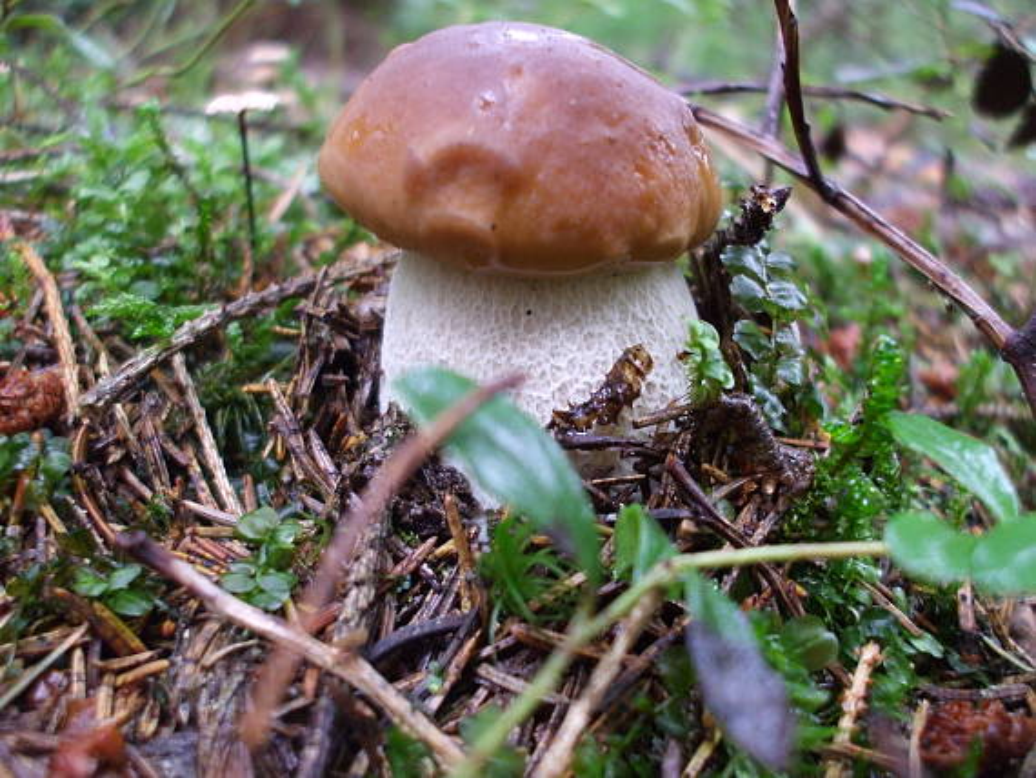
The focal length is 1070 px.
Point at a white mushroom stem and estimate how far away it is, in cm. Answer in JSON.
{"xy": [538, 329], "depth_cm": 20.3}
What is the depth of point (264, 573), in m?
0.181
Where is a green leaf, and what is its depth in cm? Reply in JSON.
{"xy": [511, 460], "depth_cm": 14.3}
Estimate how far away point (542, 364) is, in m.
0.203
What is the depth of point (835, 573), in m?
0.191
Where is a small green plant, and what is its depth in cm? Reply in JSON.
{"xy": [777, 337], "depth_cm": 21.4}
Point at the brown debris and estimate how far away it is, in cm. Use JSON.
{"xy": [607, 393], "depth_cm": 19.7}
